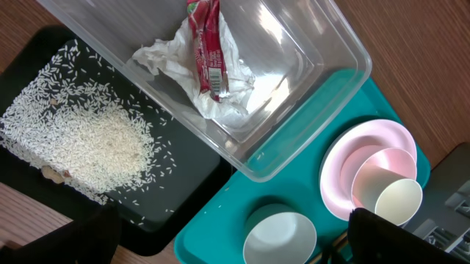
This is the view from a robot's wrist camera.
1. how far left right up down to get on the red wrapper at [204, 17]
Left: 3.5 centimeters; up: 7.1 centimeters
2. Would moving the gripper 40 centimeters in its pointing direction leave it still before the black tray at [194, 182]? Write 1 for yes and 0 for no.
0
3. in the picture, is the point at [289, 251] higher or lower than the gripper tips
Lower
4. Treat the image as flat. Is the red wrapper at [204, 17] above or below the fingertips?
Above
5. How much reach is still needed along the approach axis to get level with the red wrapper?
22.6 centimeters
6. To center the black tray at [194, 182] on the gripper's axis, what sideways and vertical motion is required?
Left: 6.2 centimeters; down: 15.3 centimeters
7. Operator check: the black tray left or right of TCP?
Left
